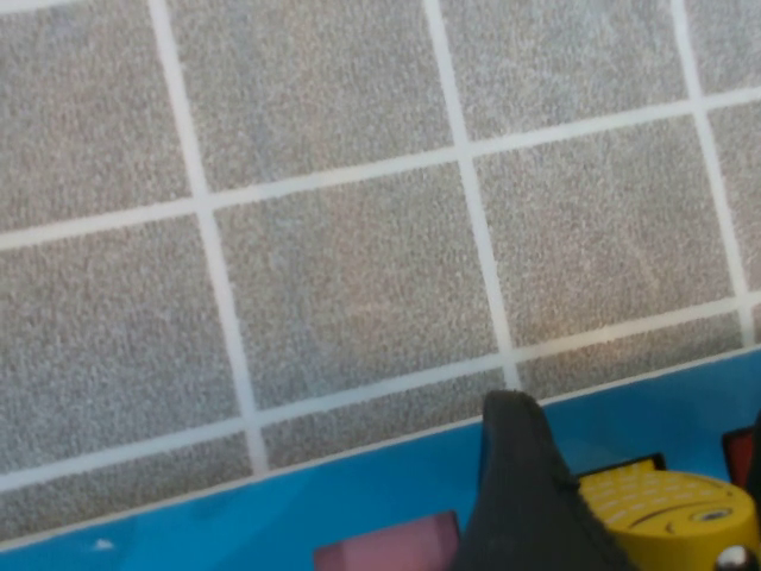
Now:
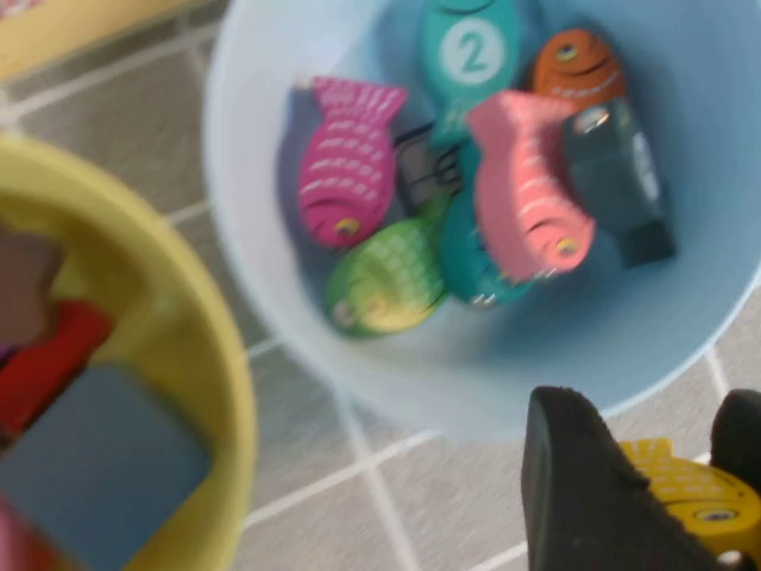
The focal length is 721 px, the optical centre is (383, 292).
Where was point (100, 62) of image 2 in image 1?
out of view
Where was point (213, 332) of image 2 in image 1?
out of view
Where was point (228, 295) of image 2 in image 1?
out of view
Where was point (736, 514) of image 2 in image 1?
on the gripper
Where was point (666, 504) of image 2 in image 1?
on the gripper
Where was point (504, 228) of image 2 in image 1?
out of view
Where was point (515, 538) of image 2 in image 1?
out of view
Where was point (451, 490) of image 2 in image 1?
out of view
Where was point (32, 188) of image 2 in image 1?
out of view
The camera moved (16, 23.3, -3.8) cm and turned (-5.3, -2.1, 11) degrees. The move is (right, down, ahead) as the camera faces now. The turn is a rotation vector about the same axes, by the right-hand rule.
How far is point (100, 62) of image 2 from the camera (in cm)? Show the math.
Match in image 1: out of view, so can't triangulate
Estimated depth ≈ 18.9 cm
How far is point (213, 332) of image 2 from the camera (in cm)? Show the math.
Match in image 1: out of view, so can't triangulate
Estimated depth ≈ 14.9 cm
